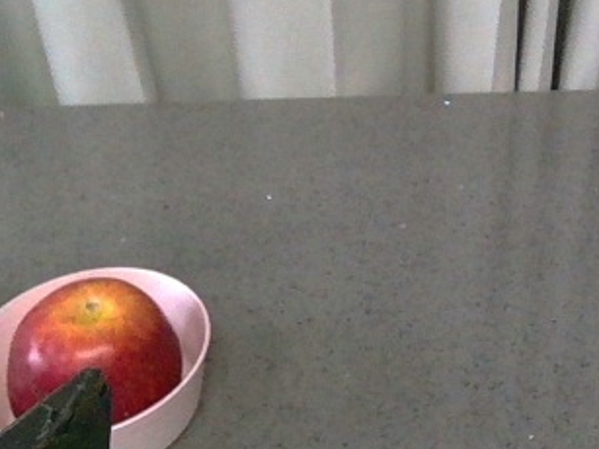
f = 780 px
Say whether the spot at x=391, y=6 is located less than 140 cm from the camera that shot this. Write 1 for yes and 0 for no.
1
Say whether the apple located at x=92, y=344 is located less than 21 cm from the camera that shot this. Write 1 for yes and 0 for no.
0
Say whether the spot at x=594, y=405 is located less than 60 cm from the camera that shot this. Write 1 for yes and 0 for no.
1
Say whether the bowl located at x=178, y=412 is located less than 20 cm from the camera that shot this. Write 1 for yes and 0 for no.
0
